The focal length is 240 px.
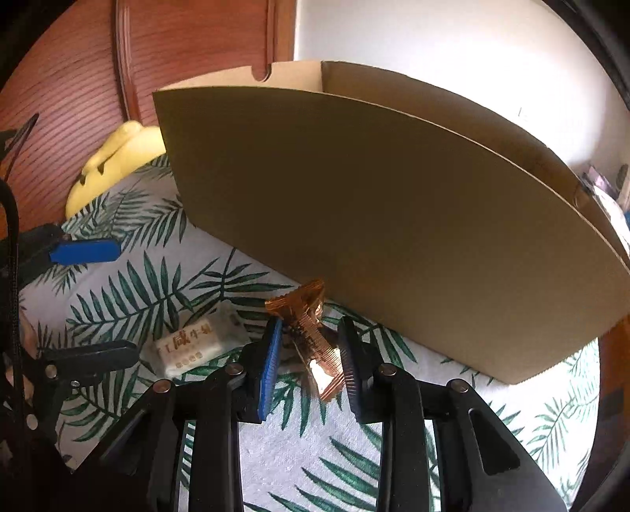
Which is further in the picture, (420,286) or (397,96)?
(397,96)

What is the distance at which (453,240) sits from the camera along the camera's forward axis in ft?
0.254

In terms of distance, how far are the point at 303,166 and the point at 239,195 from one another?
5.3cm

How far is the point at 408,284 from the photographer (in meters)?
0.107

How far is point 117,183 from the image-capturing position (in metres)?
0.250

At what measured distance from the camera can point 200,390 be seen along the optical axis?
7.1 centimetres

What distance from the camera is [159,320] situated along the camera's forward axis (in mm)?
140

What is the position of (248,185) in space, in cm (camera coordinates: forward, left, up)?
(11.9, 3.1, 4.0)

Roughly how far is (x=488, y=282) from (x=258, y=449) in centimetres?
13.6

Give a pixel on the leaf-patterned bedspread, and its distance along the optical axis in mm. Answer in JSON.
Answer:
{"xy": [130, 299], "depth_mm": 146}

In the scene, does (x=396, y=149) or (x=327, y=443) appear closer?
(x=396, y=149)

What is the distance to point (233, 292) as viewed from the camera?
0.522 ft

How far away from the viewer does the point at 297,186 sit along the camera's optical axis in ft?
0.335

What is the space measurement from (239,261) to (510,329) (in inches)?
7.07

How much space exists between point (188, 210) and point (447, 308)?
200 mm

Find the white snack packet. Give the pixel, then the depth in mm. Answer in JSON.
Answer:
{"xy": [192, 348], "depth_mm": 117}

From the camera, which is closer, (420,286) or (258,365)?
(258,365)

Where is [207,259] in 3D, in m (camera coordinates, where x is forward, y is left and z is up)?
(0.176, 0.078, 0.002)

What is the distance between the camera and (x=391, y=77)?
0.701ft
